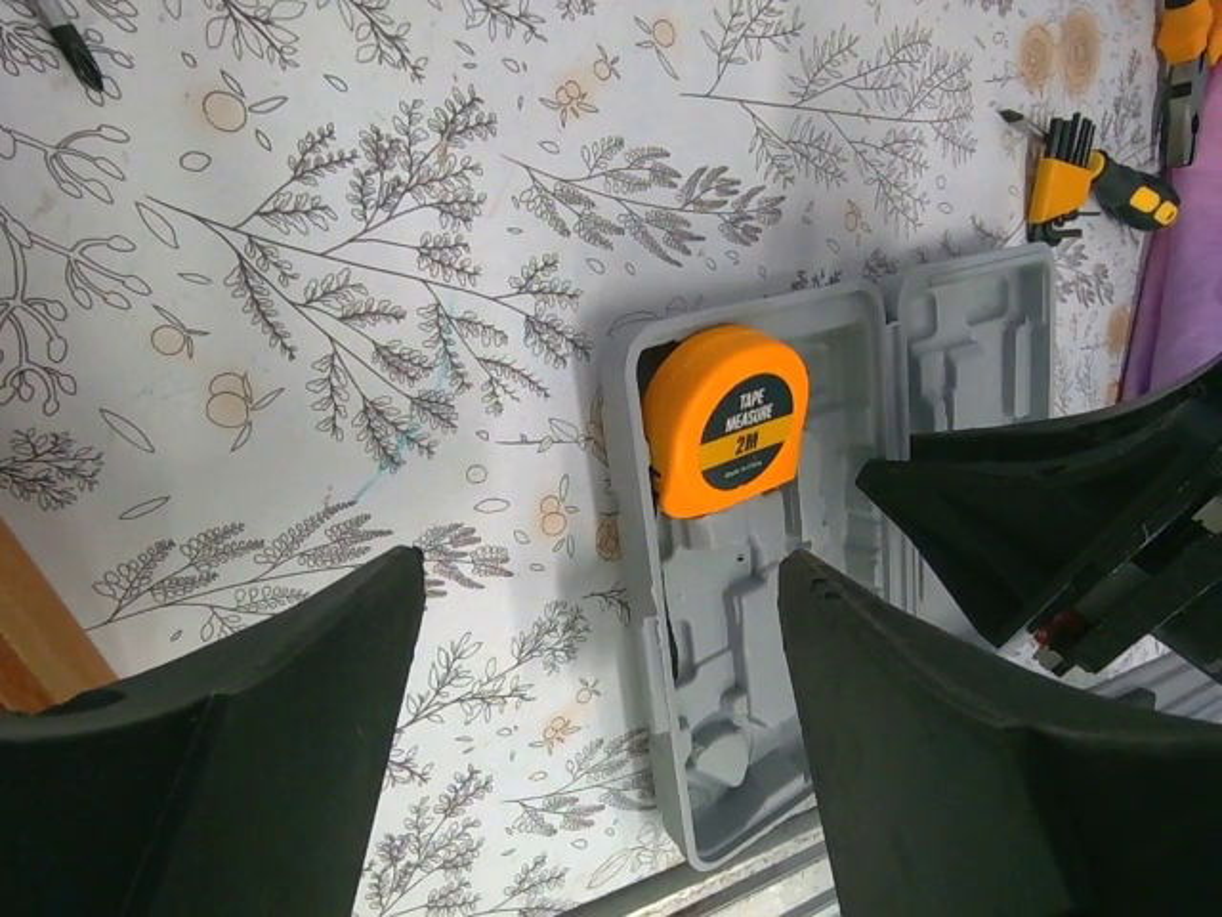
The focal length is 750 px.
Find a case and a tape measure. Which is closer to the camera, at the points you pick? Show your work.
Case: at (944, 348), depth ~ 31.3 cm
Tape measure: at (728, 396), depth ~ 22.2 cm
Compare the depths: 22.2 < 31.3
Closer: tape measure
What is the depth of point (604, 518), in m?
0.249
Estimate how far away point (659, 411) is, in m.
0.222
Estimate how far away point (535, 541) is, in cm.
23.6
